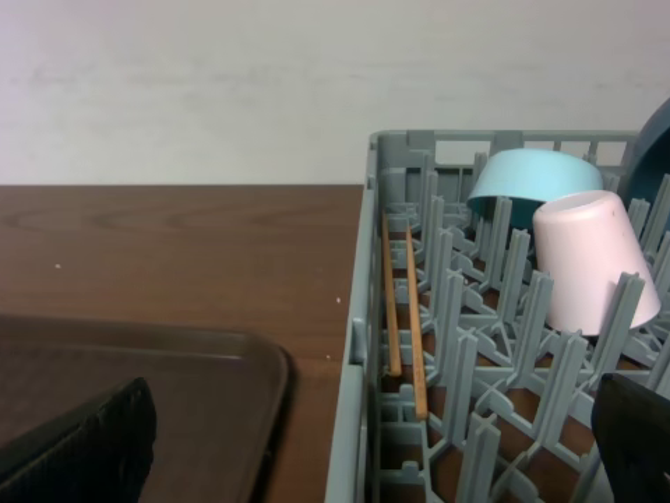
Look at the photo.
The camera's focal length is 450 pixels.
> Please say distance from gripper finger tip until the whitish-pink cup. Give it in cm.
24.9
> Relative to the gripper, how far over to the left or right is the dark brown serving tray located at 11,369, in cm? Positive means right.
-26.1
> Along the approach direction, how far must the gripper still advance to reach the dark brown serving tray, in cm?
19.1
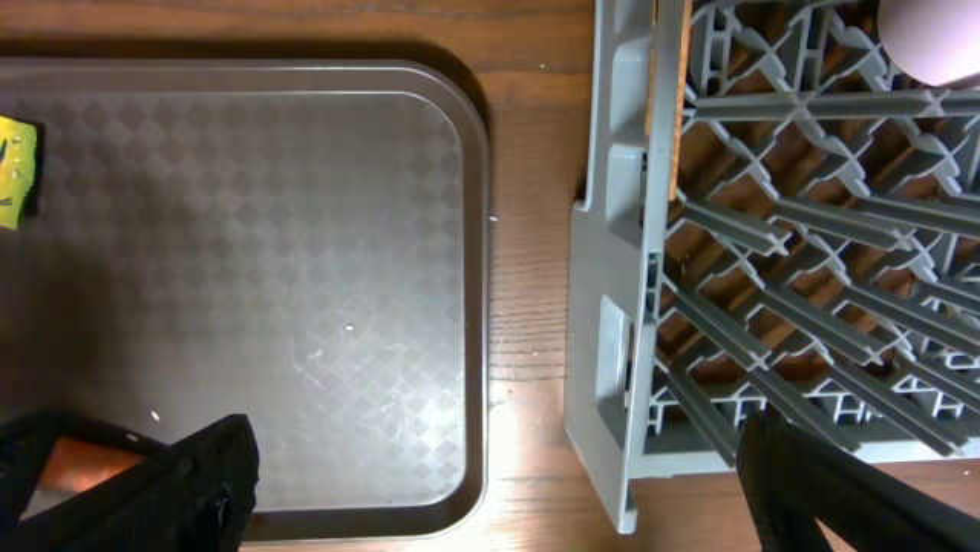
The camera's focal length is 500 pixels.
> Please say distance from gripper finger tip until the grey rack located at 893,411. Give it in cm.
29.4
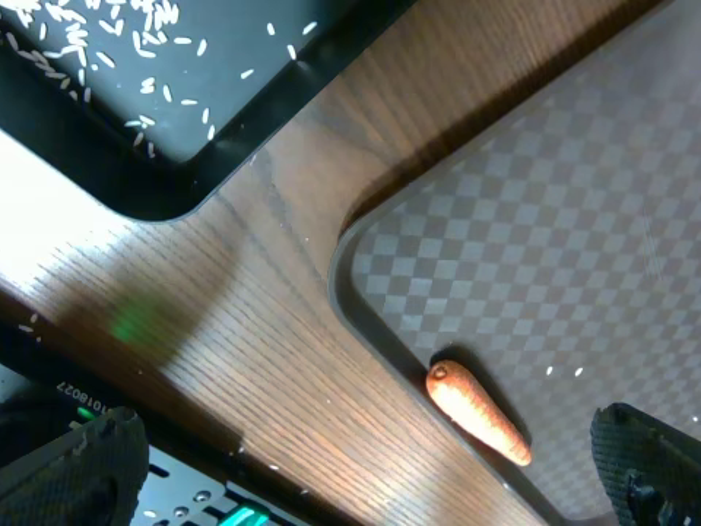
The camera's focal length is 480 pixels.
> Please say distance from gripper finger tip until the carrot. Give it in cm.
20.6
